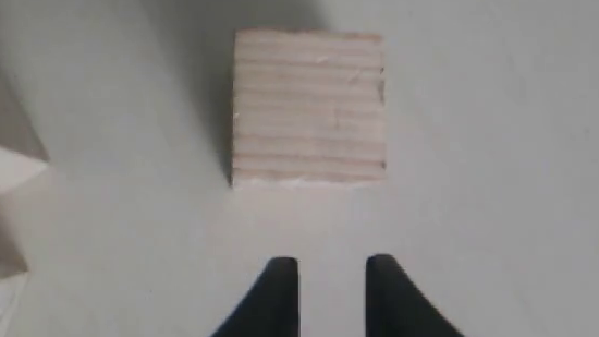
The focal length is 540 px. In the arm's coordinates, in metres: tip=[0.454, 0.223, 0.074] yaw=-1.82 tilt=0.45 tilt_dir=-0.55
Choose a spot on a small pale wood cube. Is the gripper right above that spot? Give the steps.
Small pale wood cube: pixel (309, 108)
Going straight down, the gripper lands at: (290, 248)
Error right in the image ≈ 0.001 m
Error up in the image ≈ 0.050 m
Image right, in the arm's axes = (cos(yaw), sin(yaw)) = (cos(-1.82), sin(-1.82)) = (-0.247, -0.969)
Image up, in the arm's axes = (-sin(yaw), cos(yaw)) = (0.969, -0.247)
Move = error right · image right + error up · image up = 0.001 · (-0.247, -0.969) + 0.050 · (0.969, -0.247) = (0.048, -0.013) m
Goal = tip + move = (0.454, 0.223) + (0.048, -0.013) = (0.502, 0.210) m
Distance to move = √(0.048² + (-0.013)²) = 0.050 m
Lined up (within 0.02 m)? 0.050 ≥ 0.02, so no
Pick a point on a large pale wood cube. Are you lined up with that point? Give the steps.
Large pale wood cube: pixel (12, 152)
Going straight down, the gripper lands at: (290, 248)
Error right in the image ≈ -0.089 m
Error up in the image ≈ 0.034 m
Image right, in the arm's axes = (cos(yaw), sin(yaw)) = (cos(-1.82), sin(-1.82)) = (-0.247, -0.969)
Image up, in the arm's axes = (-sin(yaw), cos(yaw)) = (0.969, -0.247)
Move = error right · image right + error up · image up = -0.089 · (-0.247, -0.969) + 0.034 · (0.969, -0.247) = (0.055, 0.078) m
Goal = tip + move = (0.454, 0.223) + (0.055, 0.078) = (0.509, 0.301) m
Distance to move = √(0.055² + 0.078²) = 0.095 m
Lined up (within 0.02 m)? 0.095 ≥ 0.02, so no
